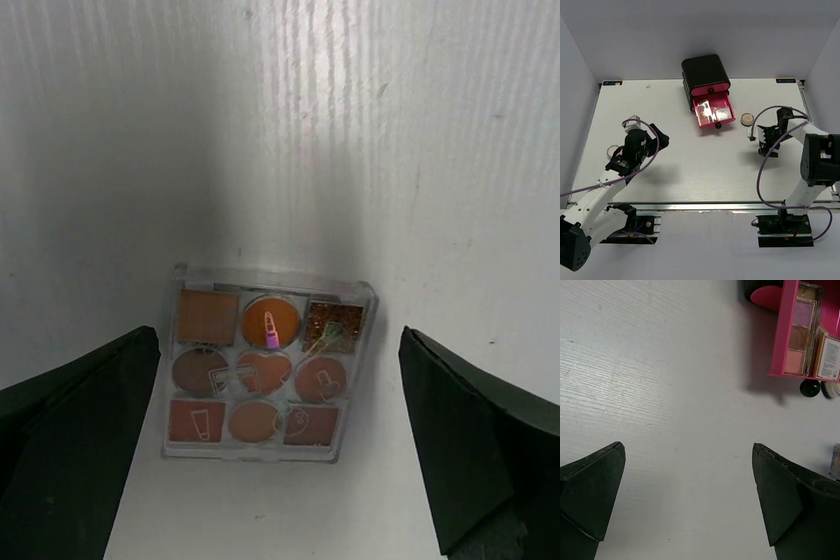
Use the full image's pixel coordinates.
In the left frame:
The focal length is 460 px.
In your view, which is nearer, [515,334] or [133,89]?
[133,89]

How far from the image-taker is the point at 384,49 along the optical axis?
12.7 cm

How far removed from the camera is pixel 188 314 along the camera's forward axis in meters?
0.15

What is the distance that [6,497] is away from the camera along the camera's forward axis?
0.240ft

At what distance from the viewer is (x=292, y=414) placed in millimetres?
169

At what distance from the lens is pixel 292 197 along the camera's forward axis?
14.1cm

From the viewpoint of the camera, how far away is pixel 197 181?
0.14 meters

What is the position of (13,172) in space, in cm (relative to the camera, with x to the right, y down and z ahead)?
(-7.4, -3.0, 12.9)

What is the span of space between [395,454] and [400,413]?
21mm

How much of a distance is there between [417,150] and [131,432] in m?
0.12

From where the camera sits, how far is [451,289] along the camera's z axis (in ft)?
0.52

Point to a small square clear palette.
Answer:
[267, 364]

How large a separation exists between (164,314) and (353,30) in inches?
3.99

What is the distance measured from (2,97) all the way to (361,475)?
18.2cm

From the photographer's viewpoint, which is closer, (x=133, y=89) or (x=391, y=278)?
(x=133, y=89)

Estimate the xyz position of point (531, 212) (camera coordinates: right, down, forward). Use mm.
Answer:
(85, -23, 151)

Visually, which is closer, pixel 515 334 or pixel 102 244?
pixel 102 244

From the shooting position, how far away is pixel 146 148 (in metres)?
0.13
